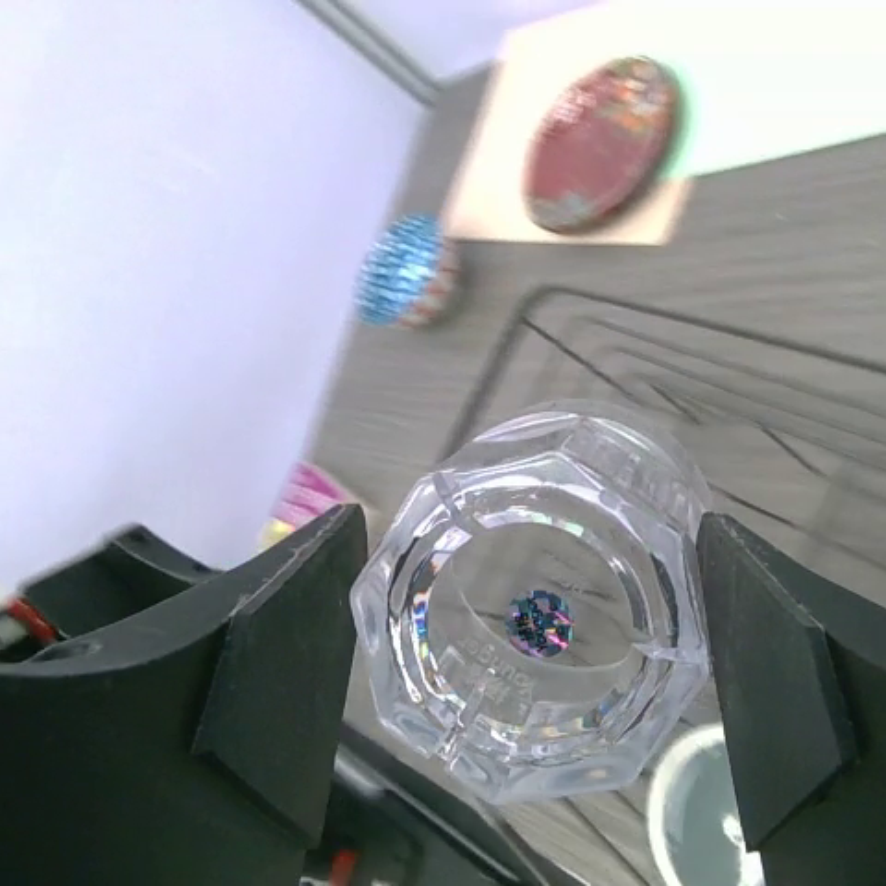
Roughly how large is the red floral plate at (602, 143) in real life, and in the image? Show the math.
Real span ~ 15.8 cm
Opposite edges: (553, 231), (647, 59)
Apparent span = sqrt((647 - 553)**2 + (231 - 59)**2) = 196 px
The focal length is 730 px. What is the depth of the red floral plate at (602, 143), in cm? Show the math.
Distance = focal length * real span / apparent span = 730 * 15.8 / 196 = 58.8 cm
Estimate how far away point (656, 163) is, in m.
0.572
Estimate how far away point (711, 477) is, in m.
0.452
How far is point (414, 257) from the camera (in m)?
0.689
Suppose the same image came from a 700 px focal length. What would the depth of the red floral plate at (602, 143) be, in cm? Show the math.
Distance = focal length * real span / apparent span = 700 * 15.8 / 196 = 56.4 cm
